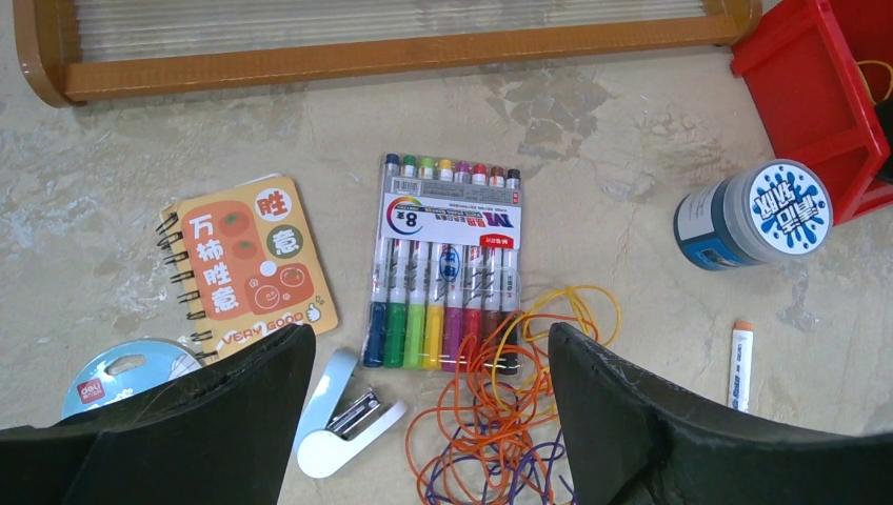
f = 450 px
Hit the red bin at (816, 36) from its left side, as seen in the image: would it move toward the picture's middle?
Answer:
No.
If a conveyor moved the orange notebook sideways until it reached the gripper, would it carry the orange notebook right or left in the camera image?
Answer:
Right.
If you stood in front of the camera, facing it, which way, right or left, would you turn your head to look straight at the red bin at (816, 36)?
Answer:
Left.
